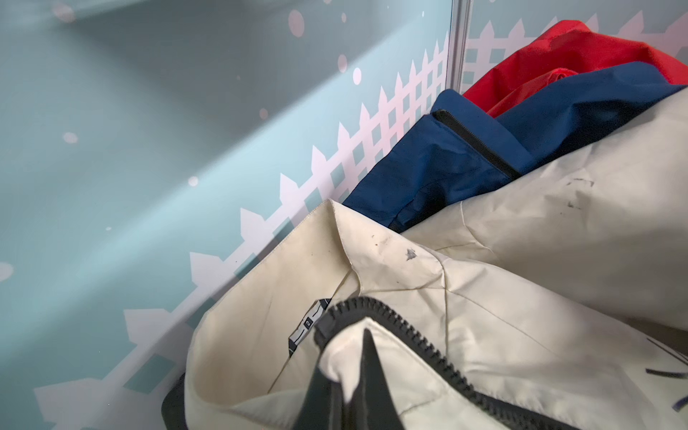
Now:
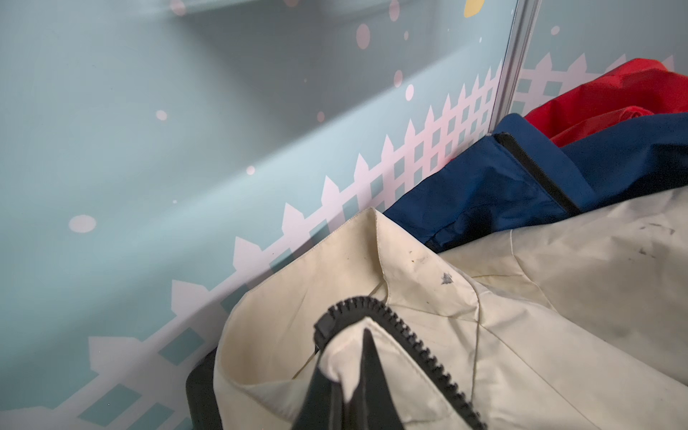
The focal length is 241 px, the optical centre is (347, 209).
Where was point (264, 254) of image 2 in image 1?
[226, 264]
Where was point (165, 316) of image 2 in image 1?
[124, 348]
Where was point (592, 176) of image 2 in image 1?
[528, 140]
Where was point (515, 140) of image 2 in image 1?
[452, 115]
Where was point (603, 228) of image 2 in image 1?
[538, 188]
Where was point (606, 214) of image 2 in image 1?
[539, 175]
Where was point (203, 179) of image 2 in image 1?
[138, 199]
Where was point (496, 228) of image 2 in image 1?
[450, 201]
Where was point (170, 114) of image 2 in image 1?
[81, 135]
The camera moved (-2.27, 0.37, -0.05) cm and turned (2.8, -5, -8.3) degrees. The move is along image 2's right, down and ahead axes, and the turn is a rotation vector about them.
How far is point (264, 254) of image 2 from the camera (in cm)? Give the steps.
In image 1: (226, 264)
Lens distortion: small
Without the rotation = (226, 264) rotated by (-2.8, 5, 8.3) degrees = (243, 258)
Shift in x = 243 − 264 = -21 px
Pixels from centre = 243 − 347 = -104 px
Depth = (focal length × move right − pixels from centre × move ahead) / shift = (241 × (-2.27) − (-104) × (-0.05)) / (-21) = (-547.07 − 5.2) / (-21) = -552.27 / (-21) = 26.3 cm
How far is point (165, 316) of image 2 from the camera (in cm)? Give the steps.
In image 1: (124, 348)
Lens distortion: small, but non-square pixels can throw off triangulation
Estimated depth ≈ 21.7 cm
